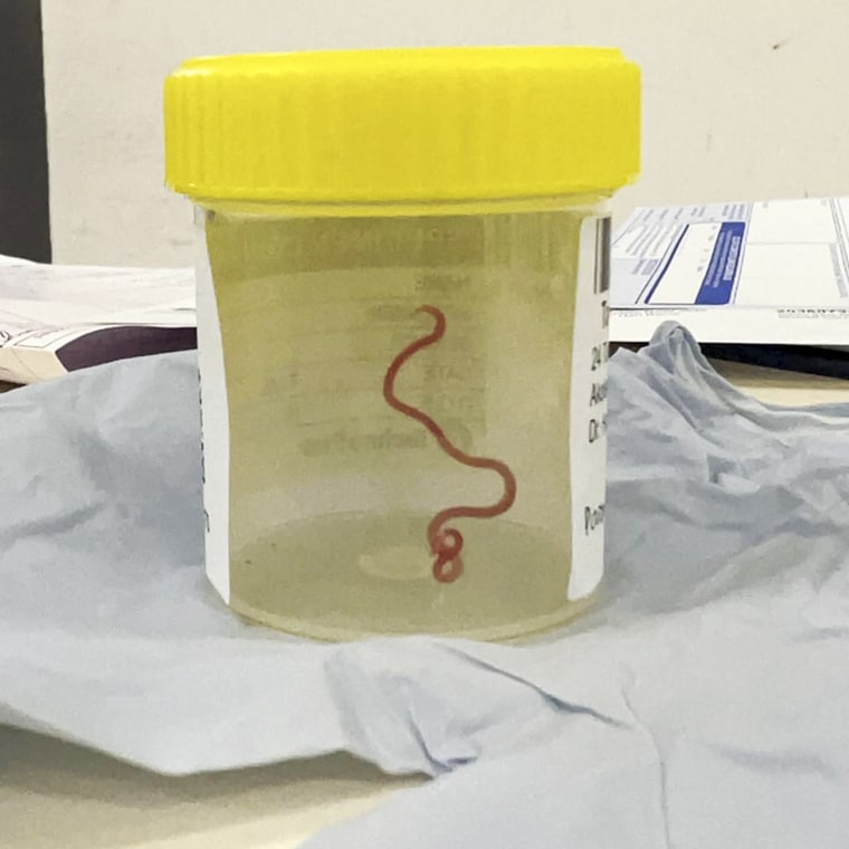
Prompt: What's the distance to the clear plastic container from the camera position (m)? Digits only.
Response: 0.241

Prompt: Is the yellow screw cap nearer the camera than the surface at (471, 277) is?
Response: Yes

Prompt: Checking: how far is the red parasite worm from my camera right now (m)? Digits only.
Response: 0.249

